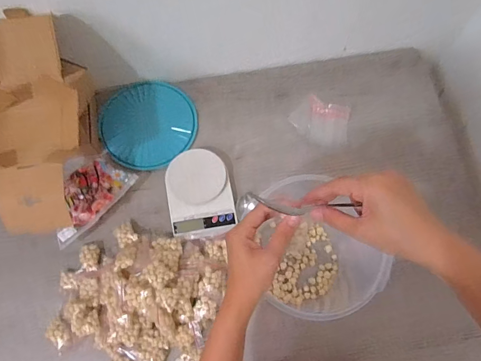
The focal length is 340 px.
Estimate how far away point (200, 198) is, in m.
0.651
